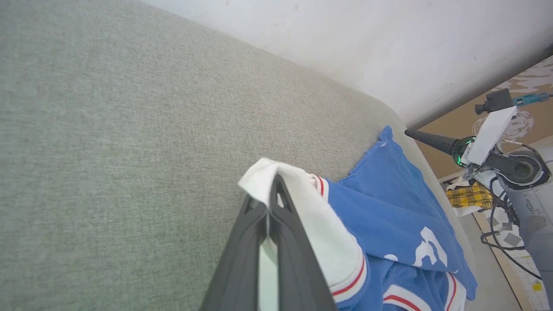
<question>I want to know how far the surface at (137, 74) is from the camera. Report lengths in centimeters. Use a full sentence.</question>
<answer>The estimated depth of the surface at (137, 74) from the camera is 17.4 cm.</answer>
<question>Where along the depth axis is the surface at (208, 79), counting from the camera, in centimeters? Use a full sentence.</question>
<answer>Measured from the camera, the surface at (208, 79) is 21.7 cm away.</answer>
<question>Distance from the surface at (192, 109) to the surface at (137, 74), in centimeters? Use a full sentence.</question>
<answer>The vector from the surface at (137, 74) to the surface at (192, 109) has a length of 5.1 cm.</answer>
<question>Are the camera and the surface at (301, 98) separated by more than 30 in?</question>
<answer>No.</answer>
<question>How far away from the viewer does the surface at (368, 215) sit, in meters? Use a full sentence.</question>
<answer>The camera sees the surface at (368, 215) at a depth of 0.213 m.</answer>
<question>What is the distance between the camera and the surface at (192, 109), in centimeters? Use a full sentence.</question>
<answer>From the lens, the surface at (192, 109) is about 18.5 cm away.</answer>
